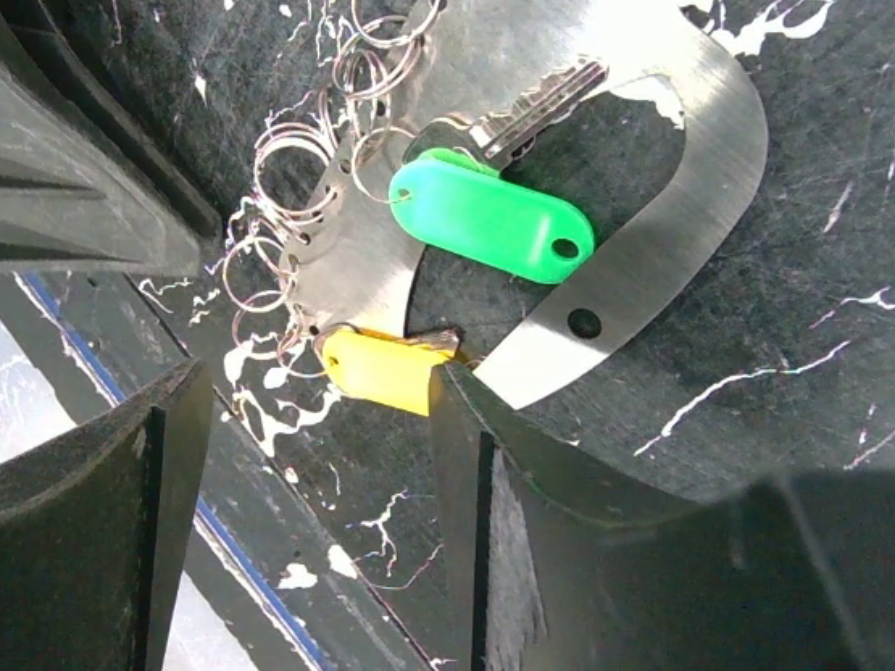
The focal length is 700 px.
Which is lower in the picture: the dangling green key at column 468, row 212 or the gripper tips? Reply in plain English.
The gripper tips are lower in the picture.
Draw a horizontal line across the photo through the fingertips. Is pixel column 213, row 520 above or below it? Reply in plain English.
In the photo, pixel column 213, row 520 is below the fingertips.
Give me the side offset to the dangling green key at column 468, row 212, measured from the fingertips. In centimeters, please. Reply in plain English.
The side offset from the fingertips to the dangling green key at column 468, row 212 works out to 3.5 cm right.
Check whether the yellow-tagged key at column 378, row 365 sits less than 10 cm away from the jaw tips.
yes
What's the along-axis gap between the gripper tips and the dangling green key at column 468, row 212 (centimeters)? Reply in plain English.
The along-axis distance from the fingertips to the dangling green key at column 468, row 212 works out to 3.5 cm.
